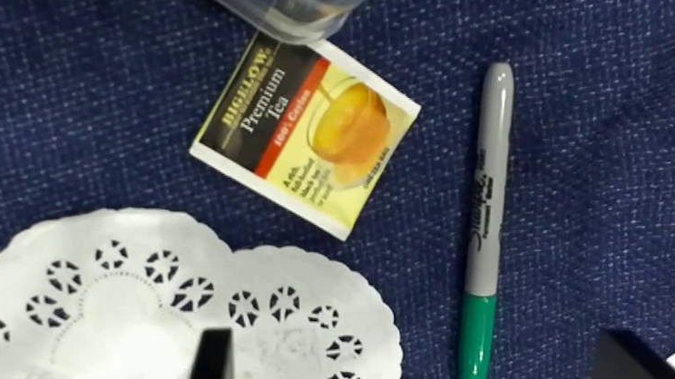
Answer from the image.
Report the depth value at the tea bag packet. 22.9 cm
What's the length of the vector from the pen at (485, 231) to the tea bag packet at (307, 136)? 7.4 cm
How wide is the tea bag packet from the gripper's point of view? 6.1 cm
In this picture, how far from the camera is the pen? 24.2 cm
